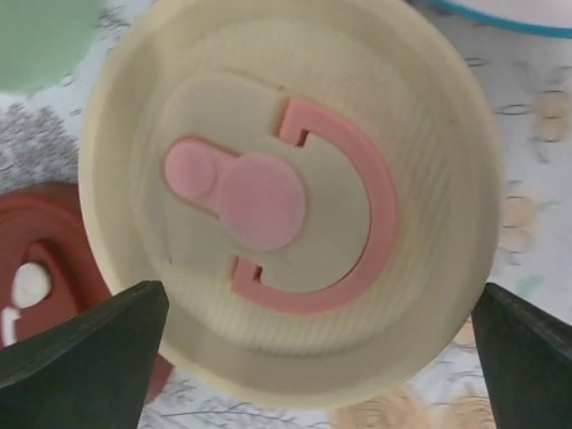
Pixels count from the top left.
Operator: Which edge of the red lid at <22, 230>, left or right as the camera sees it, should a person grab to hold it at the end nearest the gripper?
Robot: right
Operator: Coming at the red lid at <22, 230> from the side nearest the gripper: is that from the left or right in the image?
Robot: right
